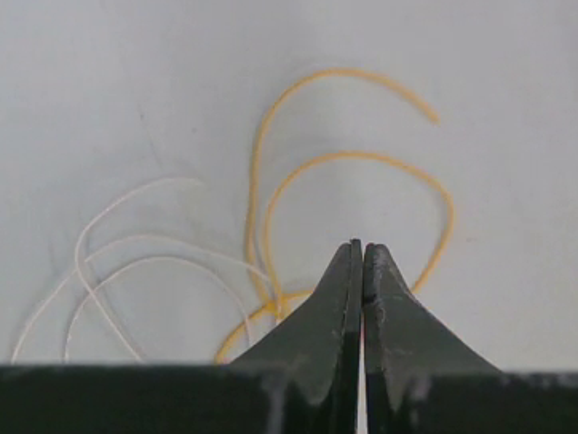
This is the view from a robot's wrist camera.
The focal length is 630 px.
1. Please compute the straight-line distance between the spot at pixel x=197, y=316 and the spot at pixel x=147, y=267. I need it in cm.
3.5 cm
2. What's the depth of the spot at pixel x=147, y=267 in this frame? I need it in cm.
32.7 cm
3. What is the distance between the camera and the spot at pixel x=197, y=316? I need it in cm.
32.3 cm
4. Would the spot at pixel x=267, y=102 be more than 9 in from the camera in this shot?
Yes
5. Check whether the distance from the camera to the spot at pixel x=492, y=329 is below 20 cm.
No
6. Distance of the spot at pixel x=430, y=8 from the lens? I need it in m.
0.335 m
